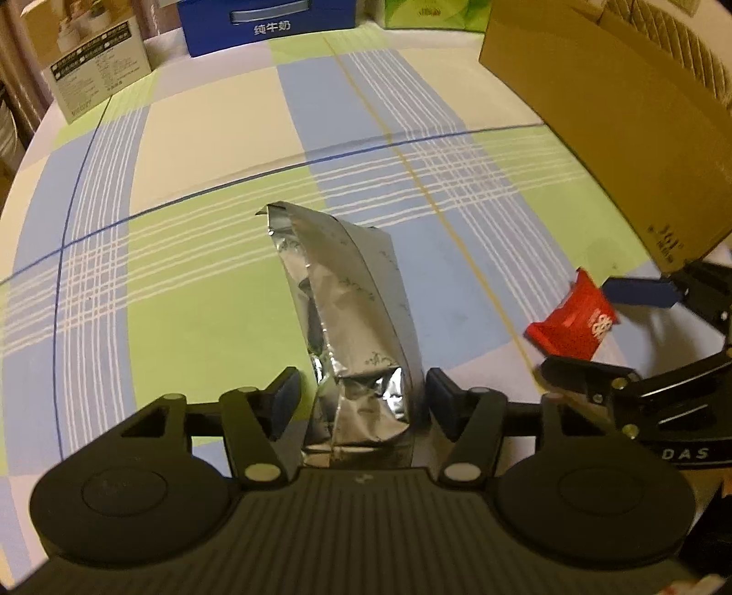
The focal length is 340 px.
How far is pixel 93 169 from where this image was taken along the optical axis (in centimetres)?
23.6

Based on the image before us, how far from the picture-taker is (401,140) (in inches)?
10.18

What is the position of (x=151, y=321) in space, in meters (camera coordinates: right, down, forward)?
(-0.130, 0.018, 0.180)

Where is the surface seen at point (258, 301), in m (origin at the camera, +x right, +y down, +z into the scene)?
(-0.060, 0.005, 0.190)

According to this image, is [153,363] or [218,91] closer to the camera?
[153,363]

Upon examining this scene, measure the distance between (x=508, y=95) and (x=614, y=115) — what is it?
138 mm

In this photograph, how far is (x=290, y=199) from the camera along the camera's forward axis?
0.23m

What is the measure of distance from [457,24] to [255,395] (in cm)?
54.4

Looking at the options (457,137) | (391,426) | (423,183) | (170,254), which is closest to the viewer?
(391,426)

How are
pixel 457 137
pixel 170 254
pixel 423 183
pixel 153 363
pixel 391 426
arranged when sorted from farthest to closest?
pixel 457 137 → pixel 423 183 → pixel 170 254 → pixel 153 363 → pixel 391 426

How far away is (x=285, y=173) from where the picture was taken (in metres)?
0.24

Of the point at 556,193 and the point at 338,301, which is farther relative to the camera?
the point at 556,193

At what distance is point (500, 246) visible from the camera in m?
0.22

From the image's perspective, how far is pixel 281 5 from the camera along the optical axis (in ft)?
1.01

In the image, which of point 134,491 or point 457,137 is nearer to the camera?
point 134,491

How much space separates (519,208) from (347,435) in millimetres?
213

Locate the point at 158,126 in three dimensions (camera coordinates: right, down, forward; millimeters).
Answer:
(-202, -163, 262)

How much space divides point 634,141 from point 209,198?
0.34 metres

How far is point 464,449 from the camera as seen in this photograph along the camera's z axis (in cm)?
6.9

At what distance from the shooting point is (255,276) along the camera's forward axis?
0.648 feet

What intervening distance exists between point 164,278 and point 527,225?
0.830 ft

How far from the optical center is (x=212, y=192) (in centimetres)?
22.6

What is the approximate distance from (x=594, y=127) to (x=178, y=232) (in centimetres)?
35.7
